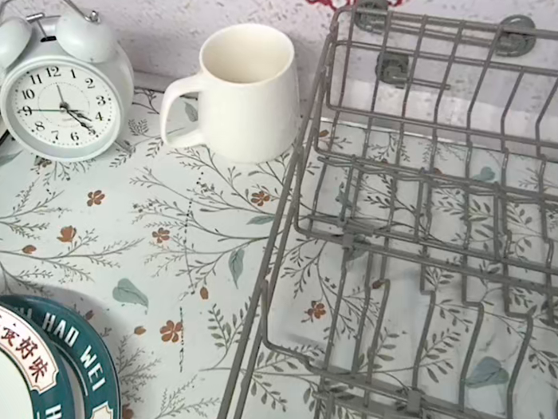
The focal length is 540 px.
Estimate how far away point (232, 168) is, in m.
0.490
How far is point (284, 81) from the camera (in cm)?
43.6
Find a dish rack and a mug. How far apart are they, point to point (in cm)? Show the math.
Dish rack: at (493, 142), depth ≈ 49.2 cm
Mug: at (249, 99), depth ≈ 43.5 cm
Offset across the image ≈ 22.9 cm
Depth offset = 49.2 - 43.5 = 5.7 cm
Total distance = √(offset across the image² + depth offset²) = √(22.9² + 5.7²) = 23.6 cm
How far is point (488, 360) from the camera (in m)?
0.366
